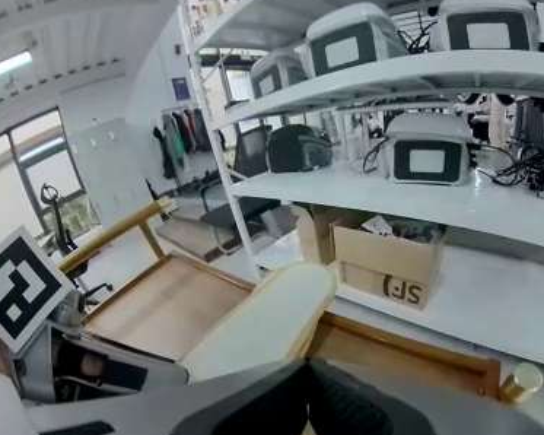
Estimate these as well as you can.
What's the depth of the spot at (301, 70) in this frame in feet? Answer in JSON.

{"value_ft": 3}

What's the depth to the spot at (201, 245) in feet? Answer in JSON.

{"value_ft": 7}

Depth difference? the spot at (165, 126) vs. the spot at (299, 194). I need it in feet. Answer in JSON.

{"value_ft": 9}

Compute the depth of the spot at (184, 159) in camera coordinates. I need it in feet. Answer in JSON.

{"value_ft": 12}

